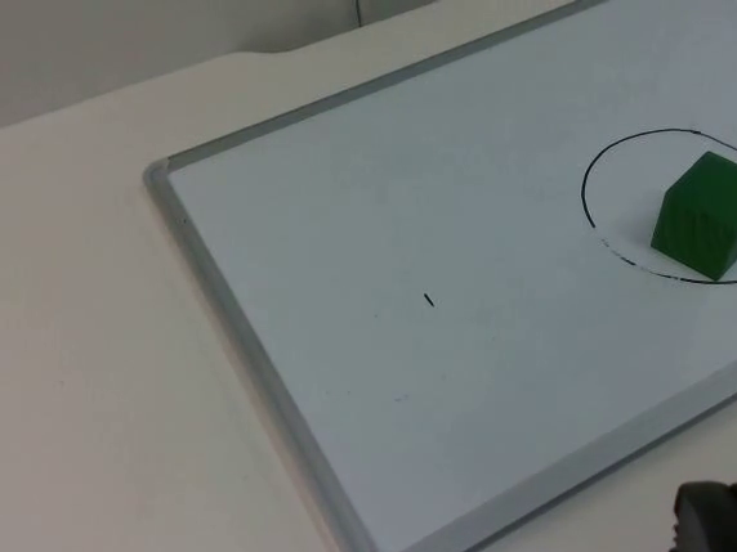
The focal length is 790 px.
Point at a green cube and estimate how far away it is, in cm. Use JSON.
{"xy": [710, 214], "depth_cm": 47.1}
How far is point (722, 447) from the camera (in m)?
0.429
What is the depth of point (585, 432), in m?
0.437
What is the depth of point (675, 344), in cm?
47.1
